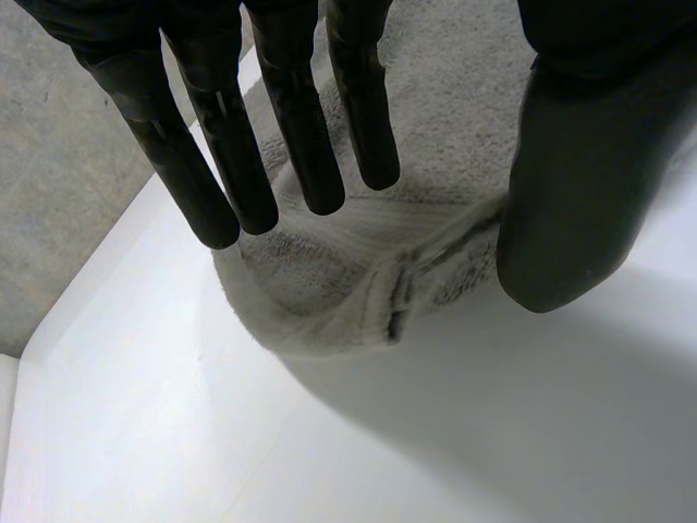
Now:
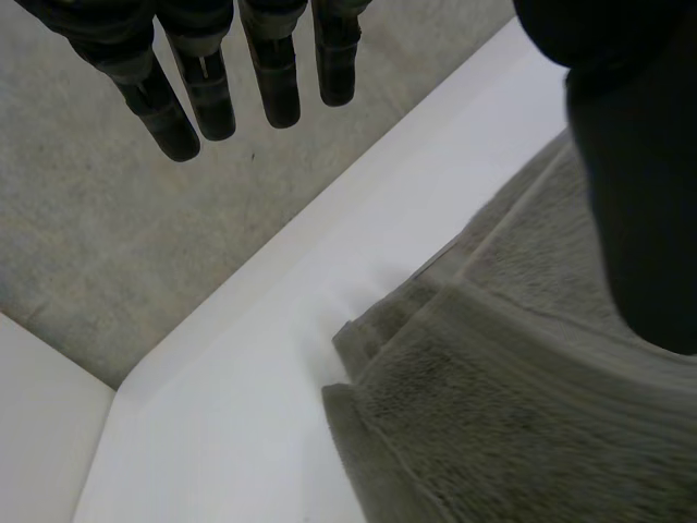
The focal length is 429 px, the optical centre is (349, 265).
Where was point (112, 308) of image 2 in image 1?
out of view
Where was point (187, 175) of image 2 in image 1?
[38, 128]
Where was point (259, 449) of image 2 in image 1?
[160, 339]
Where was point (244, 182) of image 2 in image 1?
[103, 130]
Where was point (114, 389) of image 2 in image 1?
[17, 357]
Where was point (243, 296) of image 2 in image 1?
[128, 239]
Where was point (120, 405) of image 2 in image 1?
[27, 367]
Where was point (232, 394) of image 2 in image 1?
[131, 314]
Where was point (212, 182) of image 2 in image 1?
[68, 134]
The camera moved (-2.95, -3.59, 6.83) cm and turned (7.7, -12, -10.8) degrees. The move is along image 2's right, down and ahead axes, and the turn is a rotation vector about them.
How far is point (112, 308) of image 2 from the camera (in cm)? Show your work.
Same point in image 1: out of view, so can't triangulate
Estimated depth: about 56.8 cm
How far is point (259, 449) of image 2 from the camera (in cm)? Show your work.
Same point in image 1: (160, 339)
Lens distortion: small
With the camera's turn undone = (160, 339) rotated by (-7.7, 12, 10.8) degrees = (241, 365)
Parallax in y = 365 - 449 = -84 px
Pixels from centre = 365 - 265 = 100 px
Depth = (focal length * move down - pixels from centre * move ahead) / parallax = (429 * (-3.59) - 100 * 6.83) / (-84) = (-1540.11 - 683) / (-84) = -2223.11 / (-84) = 26.5 cm
